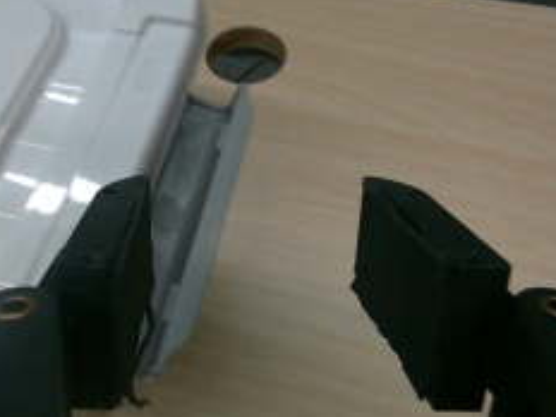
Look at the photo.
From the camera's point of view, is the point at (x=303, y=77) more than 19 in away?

No

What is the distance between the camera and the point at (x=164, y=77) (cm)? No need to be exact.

The camera sees the point at (x=164, y=77) at a depth of 14 cm.

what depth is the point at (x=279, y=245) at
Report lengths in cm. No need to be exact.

From where the picture was taken, the point at (x=279, y=245) is about 26 cm away.

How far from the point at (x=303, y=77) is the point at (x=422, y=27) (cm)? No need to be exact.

Measured in 3D, the distance from the point at (x=422, y=27) to the point at (x=303, y=77) is 9 cm.

